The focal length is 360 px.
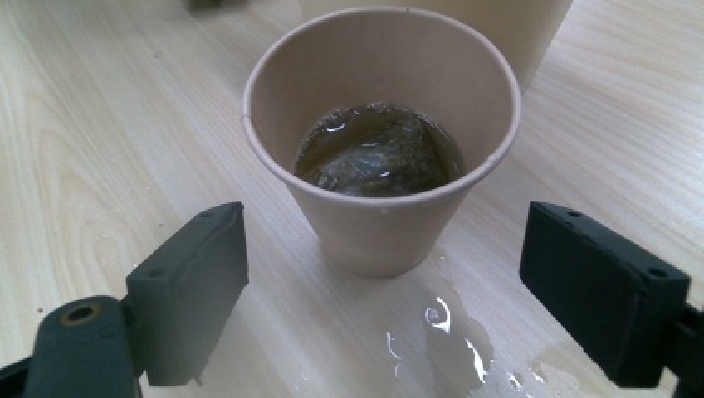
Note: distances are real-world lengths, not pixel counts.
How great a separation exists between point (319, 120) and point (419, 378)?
10.4 centimetres

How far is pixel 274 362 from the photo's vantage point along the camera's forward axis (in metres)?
0.14

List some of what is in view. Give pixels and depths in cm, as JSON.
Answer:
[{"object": "paper cup", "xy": [382, 138], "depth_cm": 13.6}, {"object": "puddle", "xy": [452, 340], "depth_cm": 13.8}]

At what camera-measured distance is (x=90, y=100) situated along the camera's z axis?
22.4 cm

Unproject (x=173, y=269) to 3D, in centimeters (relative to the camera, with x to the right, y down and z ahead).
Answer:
(-3.2, 1.3, 6.5)

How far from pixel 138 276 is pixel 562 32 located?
0.27 m

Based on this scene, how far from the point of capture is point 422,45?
120 mm

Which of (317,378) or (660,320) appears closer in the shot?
(660,320)

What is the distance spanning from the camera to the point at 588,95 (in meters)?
0.20

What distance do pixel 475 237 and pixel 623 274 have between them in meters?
0.09

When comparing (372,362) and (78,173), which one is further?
(78,173)

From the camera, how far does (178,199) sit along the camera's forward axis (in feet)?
0.59

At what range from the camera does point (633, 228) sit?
15.7cm

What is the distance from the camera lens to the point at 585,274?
7.6 cm

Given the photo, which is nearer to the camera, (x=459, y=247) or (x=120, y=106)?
(x=459, y=247)

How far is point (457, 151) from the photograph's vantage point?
0.13 metres

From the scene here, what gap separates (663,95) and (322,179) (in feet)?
0.65

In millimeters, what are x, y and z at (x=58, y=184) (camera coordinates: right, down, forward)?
(-156, -7, 191)
